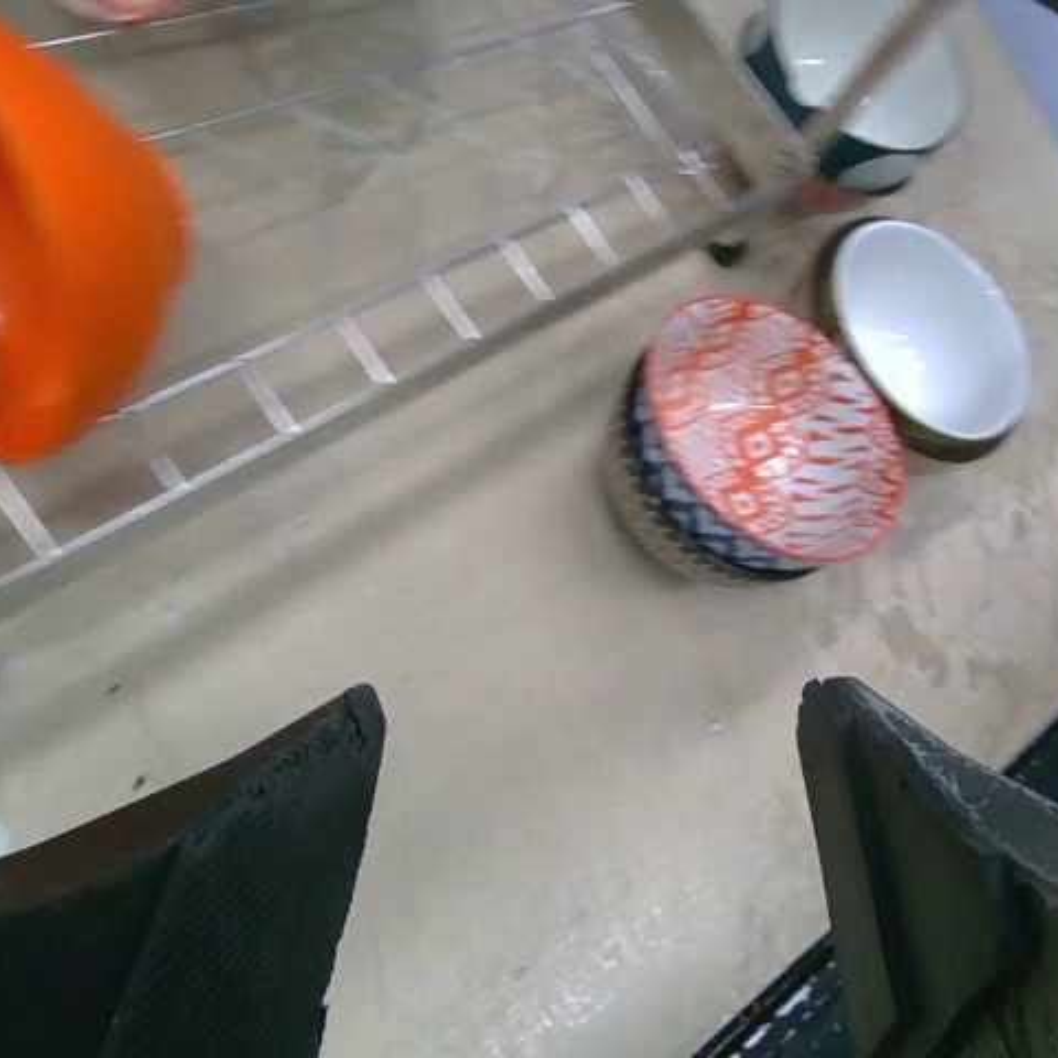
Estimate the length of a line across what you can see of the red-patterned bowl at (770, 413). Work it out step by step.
Real size ≈ 11.8 cm
Opposite edges: (683, 306), (867, 551)
Size in the image = √((867 − 683)² + (551 − 306)²) = 306 px
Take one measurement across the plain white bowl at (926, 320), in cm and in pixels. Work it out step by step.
Real size ≈ 11.9 cm
Opposite edges: (856, 227), (1008, 430)
Size in the image = √((1008 − 856)² + (430 − 227)²) = 254 px
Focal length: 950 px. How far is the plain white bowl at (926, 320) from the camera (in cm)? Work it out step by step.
Distance = focal length × real size / size in the image = 950 × 11.9 / 254 = 44.5 cm
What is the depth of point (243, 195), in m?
0.37
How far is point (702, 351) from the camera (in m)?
0.39
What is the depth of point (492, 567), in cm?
37.2
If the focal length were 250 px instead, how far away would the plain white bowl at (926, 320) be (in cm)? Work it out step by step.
Distance = focal length × real size / size in the image = 250 × 11.9 / 254 = 11.7 cm
